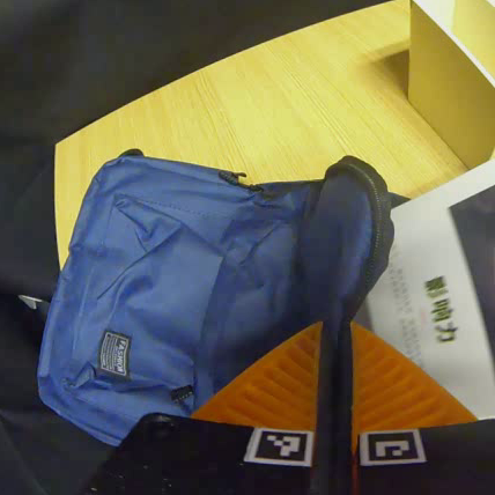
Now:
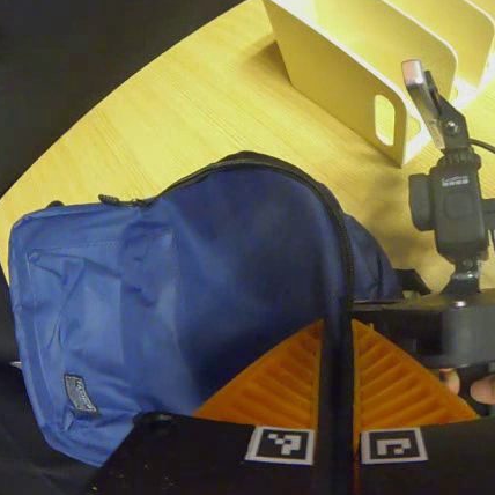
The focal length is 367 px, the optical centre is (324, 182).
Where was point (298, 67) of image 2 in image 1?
[421, 83]
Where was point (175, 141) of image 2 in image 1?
[279, 124]
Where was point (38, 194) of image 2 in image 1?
[119, 138]
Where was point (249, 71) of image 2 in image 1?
[366, 74]
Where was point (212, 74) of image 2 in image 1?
[328, 68]
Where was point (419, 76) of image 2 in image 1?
moved
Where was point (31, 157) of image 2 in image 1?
[118, 103]
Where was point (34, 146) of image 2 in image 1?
[125, 92]
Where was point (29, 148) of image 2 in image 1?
[119, 93]
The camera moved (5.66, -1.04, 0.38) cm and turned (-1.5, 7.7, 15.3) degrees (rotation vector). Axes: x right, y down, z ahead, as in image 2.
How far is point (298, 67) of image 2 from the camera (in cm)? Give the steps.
In image 1: (421, 83)
Lens distortion: too large to triangulate
Estimated depth ≈ 41.8 cm
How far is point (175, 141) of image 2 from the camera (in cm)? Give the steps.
In image 1: (279, 124)
Lens distortion: too large to triangulate
Estimated depth ≈ 48.0 cm
